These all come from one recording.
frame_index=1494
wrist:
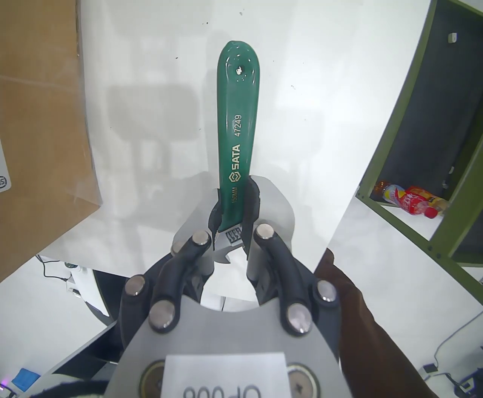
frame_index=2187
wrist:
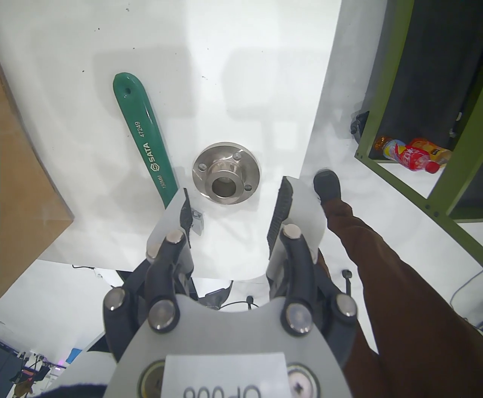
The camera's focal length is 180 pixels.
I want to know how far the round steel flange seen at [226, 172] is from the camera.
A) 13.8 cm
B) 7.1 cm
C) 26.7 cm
A
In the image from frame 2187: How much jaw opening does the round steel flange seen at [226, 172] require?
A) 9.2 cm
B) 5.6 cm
B
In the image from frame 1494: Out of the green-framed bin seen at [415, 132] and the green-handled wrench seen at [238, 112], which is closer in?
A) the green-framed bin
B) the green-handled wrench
B
